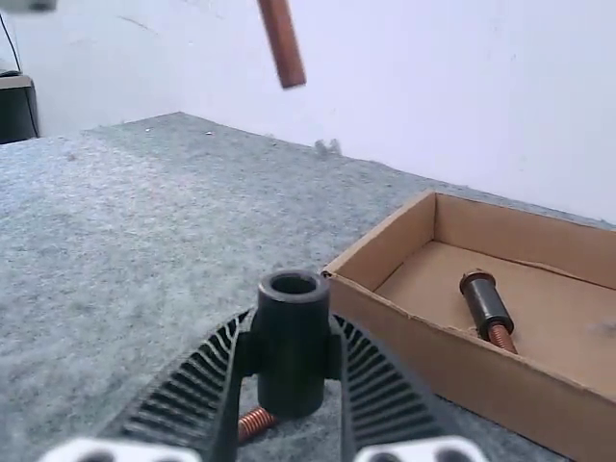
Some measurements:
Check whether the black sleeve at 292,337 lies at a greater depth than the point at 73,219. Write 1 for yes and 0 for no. 0
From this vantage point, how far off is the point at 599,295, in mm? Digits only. 276
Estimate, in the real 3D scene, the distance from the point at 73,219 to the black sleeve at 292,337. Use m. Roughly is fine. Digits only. 0.31
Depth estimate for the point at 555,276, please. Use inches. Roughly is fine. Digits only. 12
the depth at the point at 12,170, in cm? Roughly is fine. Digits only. 45
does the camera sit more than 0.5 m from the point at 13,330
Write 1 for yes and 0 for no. 0
